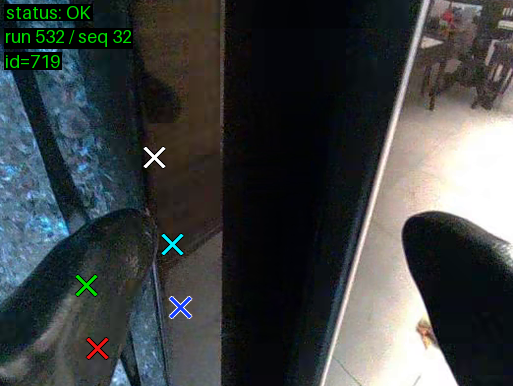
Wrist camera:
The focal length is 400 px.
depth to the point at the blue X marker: 12 cm
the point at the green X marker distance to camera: 6 cm
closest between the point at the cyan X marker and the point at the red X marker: the point at the red X marker
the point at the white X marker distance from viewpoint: 9 cm
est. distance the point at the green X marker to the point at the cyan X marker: 5 cm
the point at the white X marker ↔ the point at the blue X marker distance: 5 cm
